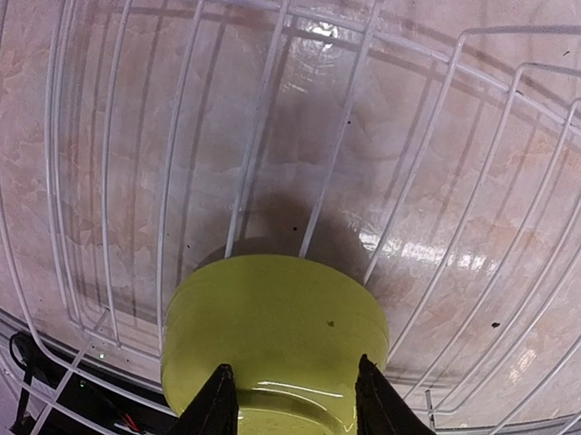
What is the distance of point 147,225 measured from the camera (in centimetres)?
16.0

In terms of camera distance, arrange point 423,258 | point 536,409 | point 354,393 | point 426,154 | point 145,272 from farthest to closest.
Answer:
point 536,409 > point 145,272 > point 423,258 > point 426,154 > point 354,393

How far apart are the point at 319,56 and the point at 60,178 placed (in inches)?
6.18

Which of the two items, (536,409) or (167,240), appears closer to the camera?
(167,240)

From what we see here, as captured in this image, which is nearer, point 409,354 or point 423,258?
point 423,258

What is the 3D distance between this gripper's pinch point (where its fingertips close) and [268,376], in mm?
10

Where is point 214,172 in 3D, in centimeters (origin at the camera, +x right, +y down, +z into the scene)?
(-3.6, -2.1, 14.5)

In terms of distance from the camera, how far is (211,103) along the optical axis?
0.434ft

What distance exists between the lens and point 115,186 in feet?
0.50

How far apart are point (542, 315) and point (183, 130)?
0.24 meters

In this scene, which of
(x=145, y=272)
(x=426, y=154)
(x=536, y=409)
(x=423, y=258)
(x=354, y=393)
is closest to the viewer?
(x=354, y=393)

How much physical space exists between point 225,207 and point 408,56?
10.8 cm

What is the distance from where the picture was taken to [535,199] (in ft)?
0.44

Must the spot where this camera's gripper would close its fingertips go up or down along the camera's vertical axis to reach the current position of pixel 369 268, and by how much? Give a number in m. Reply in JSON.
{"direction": "up", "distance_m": 0.025}

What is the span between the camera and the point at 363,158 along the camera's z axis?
13.6 centimetres

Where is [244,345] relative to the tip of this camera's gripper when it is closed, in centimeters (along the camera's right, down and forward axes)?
(-1.6, -1.0, 0.2)

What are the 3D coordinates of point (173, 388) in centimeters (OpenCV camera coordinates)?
(-4.3, 6.3, 10.1)

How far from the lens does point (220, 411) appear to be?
73 mm

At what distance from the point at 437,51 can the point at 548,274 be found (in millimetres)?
146

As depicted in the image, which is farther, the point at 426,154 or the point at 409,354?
the point at 409,354

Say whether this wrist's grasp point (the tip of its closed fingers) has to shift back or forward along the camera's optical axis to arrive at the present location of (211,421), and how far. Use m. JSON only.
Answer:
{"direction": "back", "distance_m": 0.029}

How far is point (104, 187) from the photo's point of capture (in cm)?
15.4

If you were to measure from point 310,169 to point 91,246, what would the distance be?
140mm

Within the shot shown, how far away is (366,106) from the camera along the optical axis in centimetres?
12.7

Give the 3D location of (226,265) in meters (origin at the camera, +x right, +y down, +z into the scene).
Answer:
(-0.026, 0.019, 0.124)

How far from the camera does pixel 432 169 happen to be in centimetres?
13.5

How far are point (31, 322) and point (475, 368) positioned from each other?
28.7 centimetres
